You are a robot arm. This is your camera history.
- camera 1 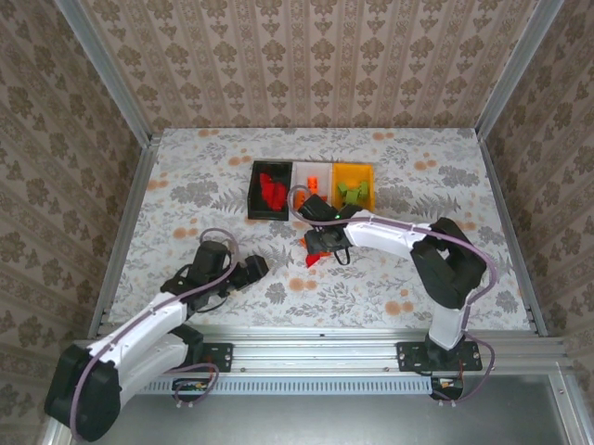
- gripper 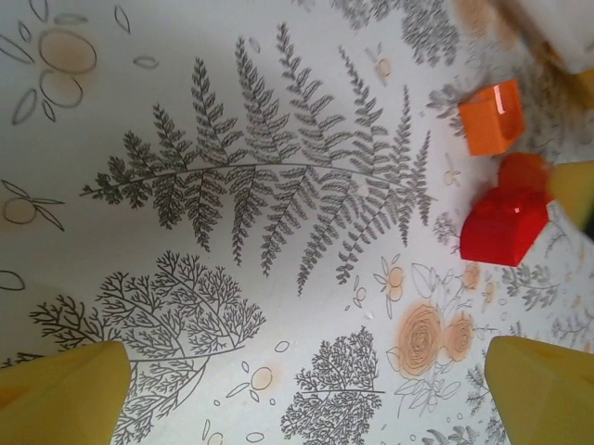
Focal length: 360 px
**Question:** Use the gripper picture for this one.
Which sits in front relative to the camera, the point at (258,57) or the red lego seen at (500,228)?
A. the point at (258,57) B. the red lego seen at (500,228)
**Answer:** A

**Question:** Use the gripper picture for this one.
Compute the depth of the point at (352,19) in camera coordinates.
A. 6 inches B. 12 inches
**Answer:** A

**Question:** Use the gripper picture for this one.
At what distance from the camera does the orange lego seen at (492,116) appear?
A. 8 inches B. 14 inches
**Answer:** A

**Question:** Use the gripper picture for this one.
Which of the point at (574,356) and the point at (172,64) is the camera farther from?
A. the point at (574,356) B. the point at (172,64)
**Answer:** B

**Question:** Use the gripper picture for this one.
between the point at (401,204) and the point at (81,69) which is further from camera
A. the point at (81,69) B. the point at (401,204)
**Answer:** B

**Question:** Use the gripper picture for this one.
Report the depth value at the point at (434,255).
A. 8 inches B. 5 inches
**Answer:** A

